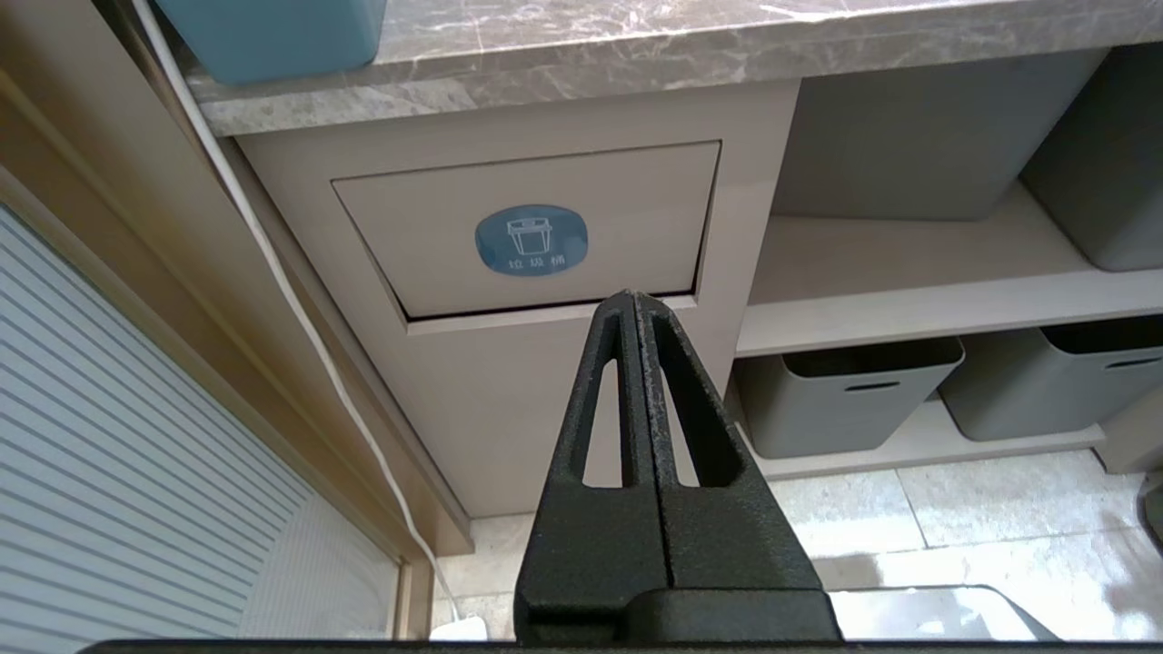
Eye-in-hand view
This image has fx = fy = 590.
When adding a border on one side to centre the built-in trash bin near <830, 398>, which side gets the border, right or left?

right

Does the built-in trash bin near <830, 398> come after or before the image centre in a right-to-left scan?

before

